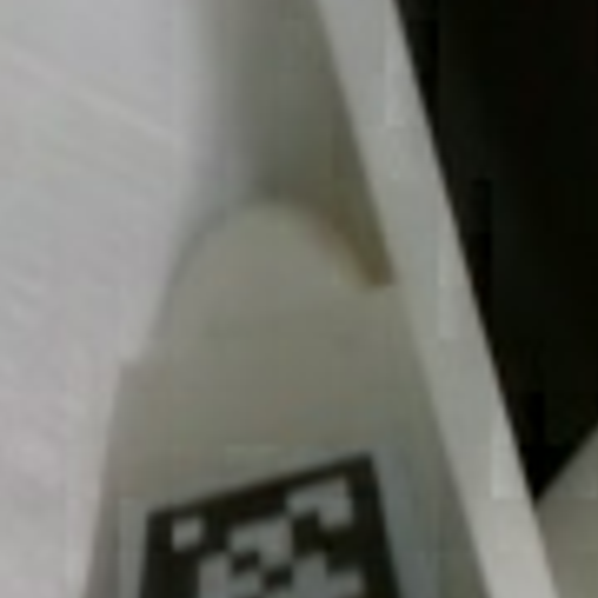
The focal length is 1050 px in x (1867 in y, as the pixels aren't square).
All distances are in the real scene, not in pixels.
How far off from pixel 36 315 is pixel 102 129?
1.7 cm

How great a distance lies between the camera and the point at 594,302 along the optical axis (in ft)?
0.47

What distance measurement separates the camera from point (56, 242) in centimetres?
13.8

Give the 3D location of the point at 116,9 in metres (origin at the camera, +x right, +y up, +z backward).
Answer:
(-0.023, 0.021, -0.134)

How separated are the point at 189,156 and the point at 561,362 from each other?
0.171 ft

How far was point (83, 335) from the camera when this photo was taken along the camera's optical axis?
0.461 feet

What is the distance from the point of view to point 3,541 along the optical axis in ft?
0.47

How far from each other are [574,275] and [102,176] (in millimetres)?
63

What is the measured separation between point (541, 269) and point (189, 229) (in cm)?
4.6

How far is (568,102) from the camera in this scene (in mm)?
139

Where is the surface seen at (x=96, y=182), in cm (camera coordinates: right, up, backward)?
(-2.7, 0.9, -13.7)

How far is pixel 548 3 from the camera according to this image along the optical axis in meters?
0.14

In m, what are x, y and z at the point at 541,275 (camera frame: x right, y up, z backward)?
(0.032, 0.002, -0.143)

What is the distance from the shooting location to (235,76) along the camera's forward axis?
13.7cm

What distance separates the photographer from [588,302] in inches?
5.66

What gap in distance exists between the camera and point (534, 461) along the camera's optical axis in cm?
14.7

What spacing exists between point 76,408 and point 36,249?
0.01 metres
